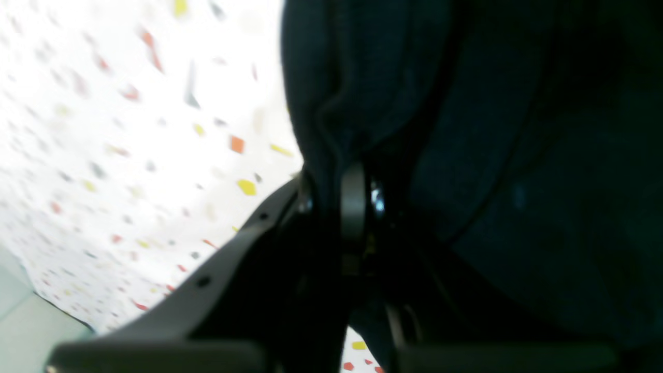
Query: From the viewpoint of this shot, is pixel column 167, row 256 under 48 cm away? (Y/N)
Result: Y
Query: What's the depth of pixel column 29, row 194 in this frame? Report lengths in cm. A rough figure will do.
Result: 23 cm
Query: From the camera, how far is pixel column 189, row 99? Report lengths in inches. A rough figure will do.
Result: 6 in
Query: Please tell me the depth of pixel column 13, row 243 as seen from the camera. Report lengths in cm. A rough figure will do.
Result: 29 cm
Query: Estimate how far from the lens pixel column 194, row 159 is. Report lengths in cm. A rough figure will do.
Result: 16 cm
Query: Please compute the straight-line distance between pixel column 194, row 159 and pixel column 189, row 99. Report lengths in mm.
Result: 34 mm
